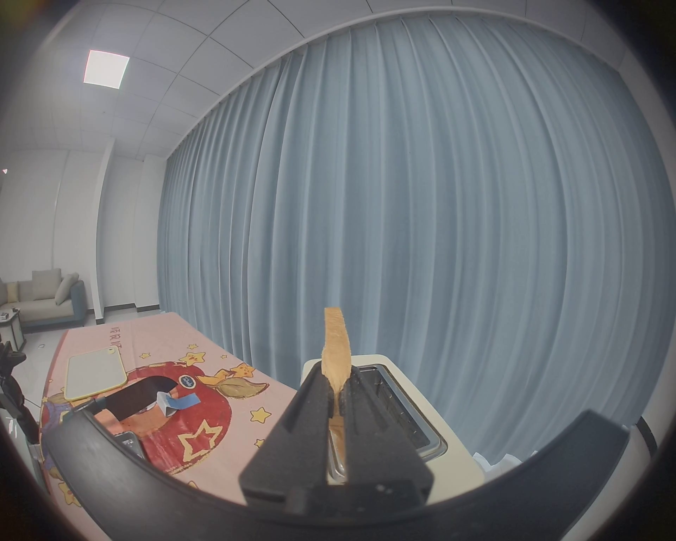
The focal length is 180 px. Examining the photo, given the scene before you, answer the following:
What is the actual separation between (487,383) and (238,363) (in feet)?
3.256

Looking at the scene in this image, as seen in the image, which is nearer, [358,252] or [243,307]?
[358,252]

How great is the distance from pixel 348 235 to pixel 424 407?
0.726 m

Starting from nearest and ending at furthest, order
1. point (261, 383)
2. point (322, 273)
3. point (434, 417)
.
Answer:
point (434, 417), point (261, 383), point (322, 273)

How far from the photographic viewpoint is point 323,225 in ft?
2.869

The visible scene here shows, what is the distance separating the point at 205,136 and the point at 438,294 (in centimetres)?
265.1

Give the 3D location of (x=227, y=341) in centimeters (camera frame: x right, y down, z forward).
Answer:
(-91.2, 59.3, 130.5)

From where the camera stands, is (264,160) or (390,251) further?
(264,160)

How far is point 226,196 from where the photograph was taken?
4.006ft

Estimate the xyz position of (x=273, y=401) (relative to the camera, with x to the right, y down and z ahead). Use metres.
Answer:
(-0.134, 0.276, 0.317)

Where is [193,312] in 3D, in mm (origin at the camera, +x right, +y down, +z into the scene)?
(-1536, 466, 1606)

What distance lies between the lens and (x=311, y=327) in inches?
36.19

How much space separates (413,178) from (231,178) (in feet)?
4.209

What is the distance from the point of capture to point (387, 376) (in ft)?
0.677

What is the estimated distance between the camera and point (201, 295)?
146.6 centimetres

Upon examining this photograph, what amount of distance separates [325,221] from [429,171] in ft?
1.691

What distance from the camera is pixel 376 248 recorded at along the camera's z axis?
75.4 centimetres

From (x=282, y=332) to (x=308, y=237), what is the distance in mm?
567

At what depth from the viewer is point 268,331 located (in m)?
1.057

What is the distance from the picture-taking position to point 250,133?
1.110 m

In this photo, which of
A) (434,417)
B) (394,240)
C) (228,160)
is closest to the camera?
(434,417)

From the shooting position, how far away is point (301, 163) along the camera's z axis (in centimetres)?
94.2

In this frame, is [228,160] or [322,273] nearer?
[322,273]
